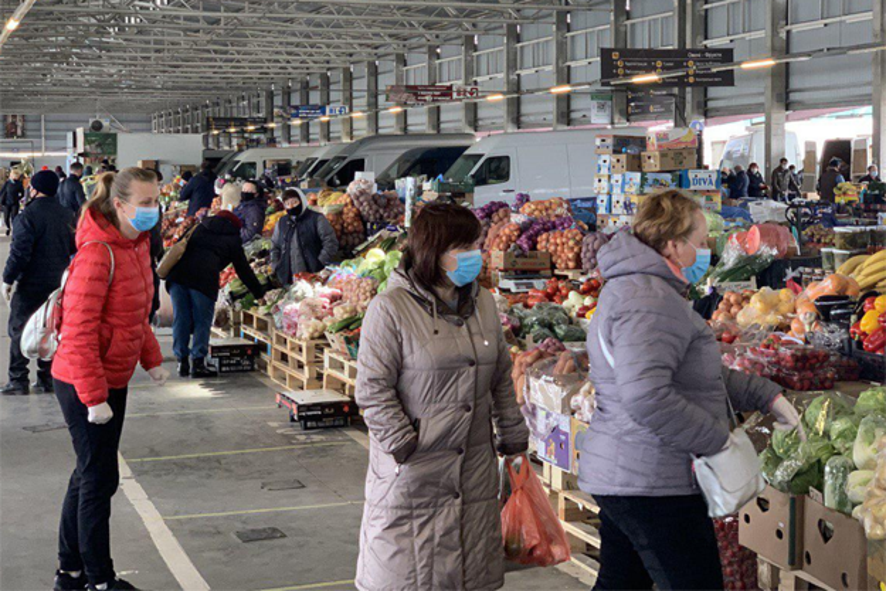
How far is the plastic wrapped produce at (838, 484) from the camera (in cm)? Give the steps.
Edges: (838, 454), (838, 511)
Physical size ≈ 17.6 cm
Size in pixels = 511 - 454 = 57 px
Focal length ≈ 1140 px
Depth = focal length × physical size / size in pixels = 1140 × 17.6 / 57 = 352.0 cm
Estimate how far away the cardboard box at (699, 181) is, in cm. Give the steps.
Edges: (678, 180), (720, 180)
Physical size ≈ 38.7 cm
Size in pixels = 720 - 678 = 42 px
Depth = focal length × physical size / size in pixels = 1140 × 38.7 / 42 = 1050.4 cm
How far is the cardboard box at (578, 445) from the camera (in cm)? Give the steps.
Edges: (579, 420), (576, 475)
Physical size ≈ 23.3 cm
Size in pixels = √((579 - 576)² + (475 - 420)²) = 55 px
Depth = focal length × physical size / size in pixels = 1140 × 23.3 / 55 = 482.9 cm
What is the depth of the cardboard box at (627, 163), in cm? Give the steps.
Edges: (610, 164), (640, 162)
Physical size ≈ 27.2 cm
Size in pixels = √((640 - 610)² + (164 - 162)²) = 30 px
Depth = focal length × physical size / size in pixels = 1140 × 27.2 / 30 = 1033.6 cm
